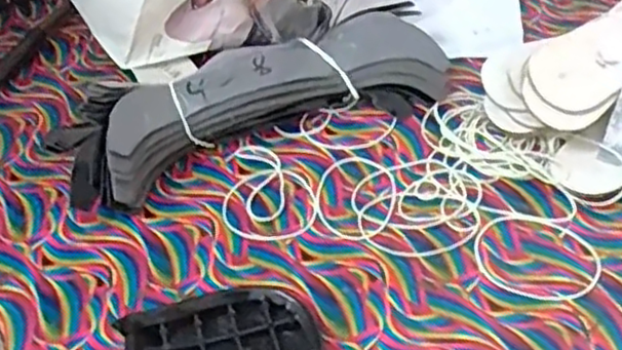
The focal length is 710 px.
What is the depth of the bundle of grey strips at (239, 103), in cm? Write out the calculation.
Edge pixels: (70, 184), (445, 53)
True span ≈ 32.2 cm
Span in pixels = sqrt((445 - 70)^2 + (184 - 53)^2) = 397 px
Distance = focal length * true span / span in pixels = 710 * 32.2 / 397 = 57.6 cm
